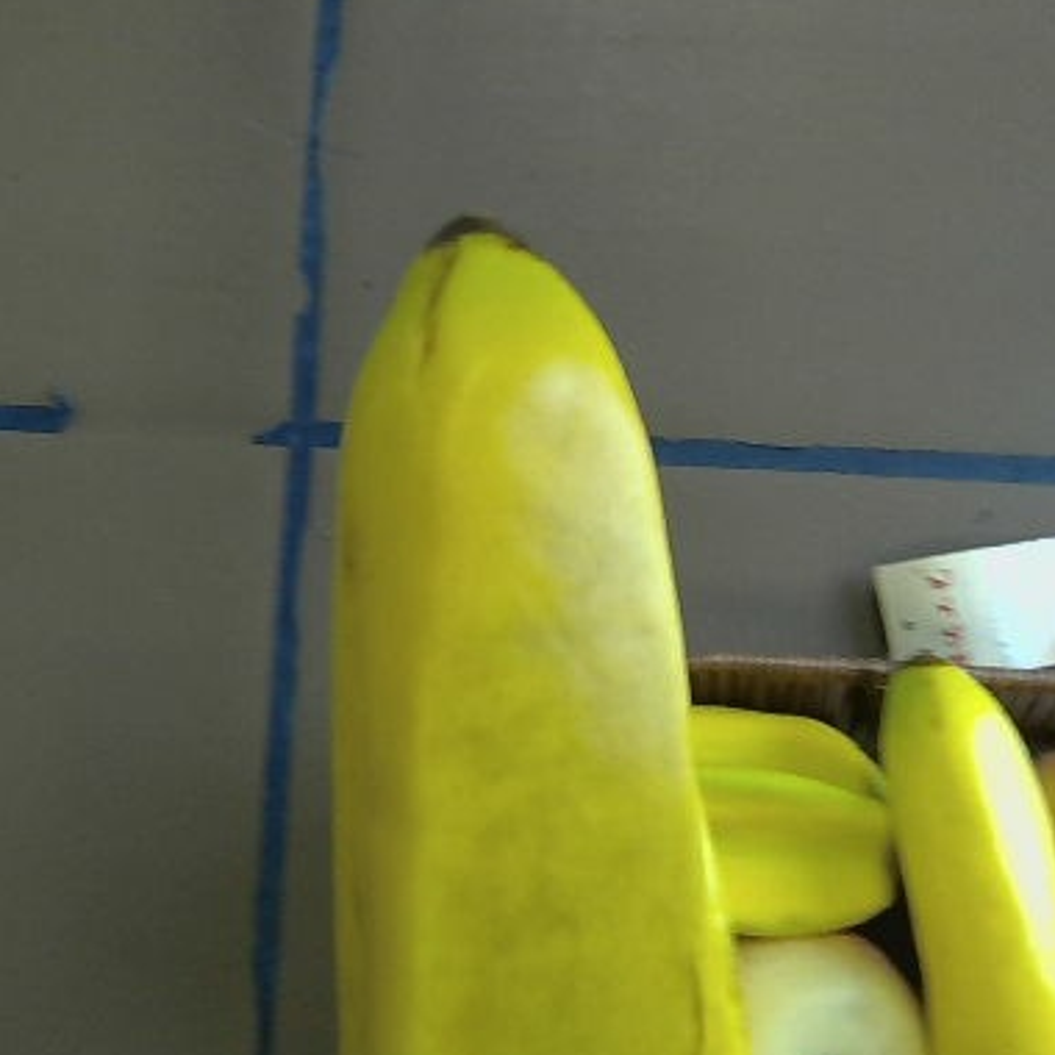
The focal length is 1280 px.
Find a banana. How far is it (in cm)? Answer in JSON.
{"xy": [537, 970], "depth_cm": 12.1}
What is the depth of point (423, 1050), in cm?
12.2
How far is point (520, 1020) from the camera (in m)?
0.121
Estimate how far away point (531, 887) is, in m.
0.121
